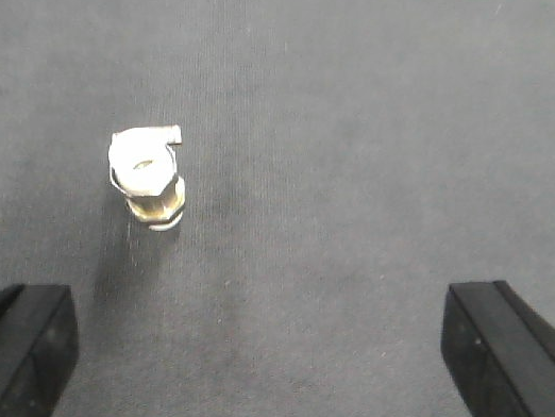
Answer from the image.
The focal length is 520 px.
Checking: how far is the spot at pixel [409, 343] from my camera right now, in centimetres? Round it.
37 centimetres.
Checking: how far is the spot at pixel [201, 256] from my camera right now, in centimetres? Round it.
38 centimetres.
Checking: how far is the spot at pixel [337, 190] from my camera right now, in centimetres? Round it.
41 centimetres.
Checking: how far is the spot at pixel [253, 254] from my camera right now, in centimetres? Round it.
38 centimetres.
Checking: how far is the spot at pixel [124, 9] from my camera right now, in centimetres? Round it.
46 centimetres.
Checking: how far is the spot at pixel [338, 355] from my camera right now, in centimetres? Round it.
36 centimetres.
